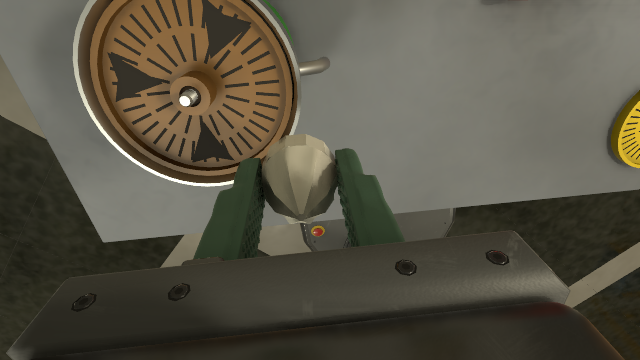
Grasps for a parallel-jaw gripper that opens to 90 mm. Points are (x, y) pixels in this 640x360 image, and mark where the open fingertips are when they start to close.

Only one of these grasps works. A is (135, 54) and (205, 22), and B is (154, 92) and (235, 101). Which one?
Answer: B

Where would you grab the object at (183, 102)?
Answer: [[166, 62], [222, 118]]

